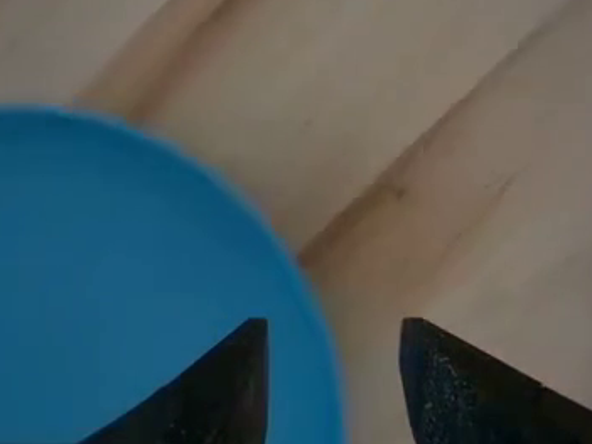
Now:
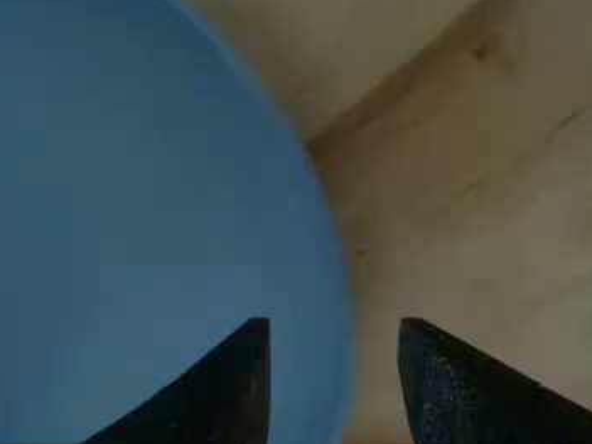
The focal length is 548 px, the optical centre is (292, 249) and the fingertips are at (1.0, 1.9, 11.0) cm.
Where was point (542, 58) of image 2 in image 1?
[436, 196]
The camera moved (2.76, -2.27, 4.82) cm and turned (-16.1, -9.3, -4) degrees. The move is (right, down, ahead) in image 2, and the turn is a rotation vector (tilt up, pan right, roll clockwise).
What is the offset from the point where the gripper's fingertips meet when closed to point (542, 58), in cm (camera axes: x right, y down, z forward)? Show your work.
In image 1: (436, 196)
Lens distortion: small, but the parallax is too slight for a reliable depth
Depth: about 11.6 cm
Right of the camera = (x - centre x) * depth / focal length = (542 - 292) * 11.6 / 548 = 5.3 cm
Down from the camera = (y - centre y) * depth / focal length = (58 - 249) * 11.6 / 548 = -4.0 cm
Offset = (right, down, depth) - fingertips = (5.3, -4.0, 11.6) - (1.0, 1.9, 11.0) = (4.3, -5.9, 0.6) cm
Would the fingertips close on that exact spot? no
